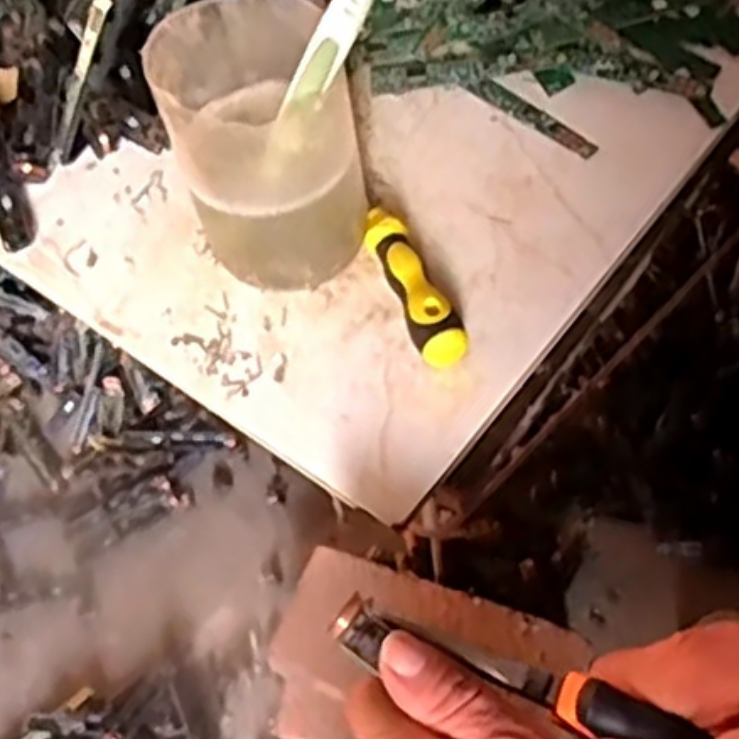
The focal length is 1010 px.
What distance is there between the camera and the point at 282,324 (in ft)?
1.486

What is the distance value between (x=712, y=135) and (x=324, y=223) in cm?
19.3

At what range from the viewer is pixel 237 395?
435 mm

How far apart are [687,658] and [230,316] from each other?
0.252 m

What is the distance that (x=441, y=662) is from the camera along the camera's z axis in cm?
31.2

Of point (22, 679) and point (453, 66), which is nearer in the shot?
point (453, 66)

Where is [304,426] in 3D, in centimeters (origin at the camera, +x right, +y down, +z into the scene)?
(-2.7, 2.4, 42.5)

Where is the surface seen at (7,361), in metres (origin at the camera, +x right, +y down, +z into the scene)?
(-0.345, -0.006, 0.973)

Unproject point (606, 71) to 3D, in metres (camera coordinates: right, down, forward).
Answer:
(0.117, -0.145, 0.504)

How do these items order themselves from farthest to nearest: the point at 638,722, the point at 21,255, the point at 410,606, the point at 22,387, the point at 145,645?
the point at 22,387 > the point at 145,645 > the point at 410,606 > the point at 21,255 > the point at 638,722

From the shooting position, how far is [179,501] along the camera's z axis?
0.890 metres

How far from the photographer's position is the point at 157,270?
18.74 inches

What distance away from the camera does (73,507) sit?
88.8 centimetres

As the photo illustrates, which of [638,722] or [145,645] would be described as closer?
[638,722]

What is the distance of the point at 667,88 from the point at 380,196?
0.149 metres

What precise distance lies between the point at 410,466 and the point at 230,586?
1.609ft

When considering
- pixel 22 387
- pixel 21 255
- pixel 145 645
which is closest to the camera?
pixel 21 255

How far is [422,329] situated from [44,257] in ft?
0.619

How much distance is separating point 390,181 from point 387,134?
0.103 feet

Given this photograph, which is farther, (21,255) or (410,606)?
(410,606)

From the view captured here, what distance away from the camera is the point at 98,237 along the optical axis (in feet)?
1.607

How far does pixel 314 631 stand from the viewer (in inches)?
29.24

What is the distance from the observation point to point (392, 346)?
1.447 ft
